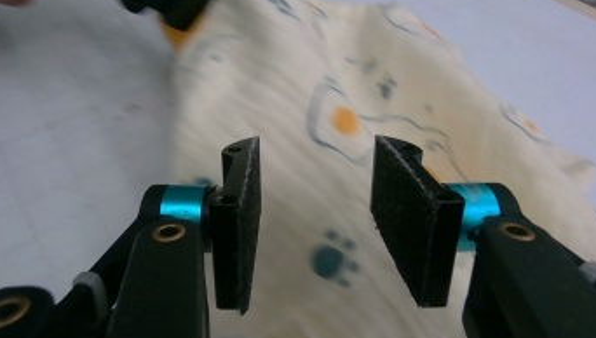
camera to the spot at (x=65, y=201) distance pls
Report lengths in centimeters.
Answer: Around 16.2 cm.
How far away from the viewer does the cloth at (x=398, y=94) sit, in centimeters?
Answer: Around 21.8 cm.
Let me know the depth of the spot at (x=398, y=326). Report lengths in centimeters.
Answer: Around 14.3 cm.
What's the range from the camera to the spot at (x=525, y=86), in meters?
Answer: Around 0.248 m.
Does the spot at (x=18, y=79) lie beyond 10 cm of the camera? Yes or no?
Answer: Yes.
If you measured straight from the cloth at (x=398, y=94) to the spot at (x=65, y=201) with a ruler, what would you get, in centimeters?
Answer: Around 17.8 cm.
